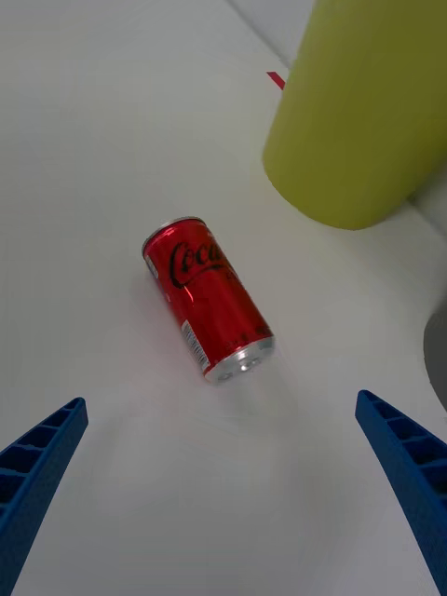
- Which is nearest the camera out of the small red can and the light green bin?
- the small red can
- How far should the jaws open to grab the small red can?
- 49 mm
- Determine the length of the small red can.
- 111 mm
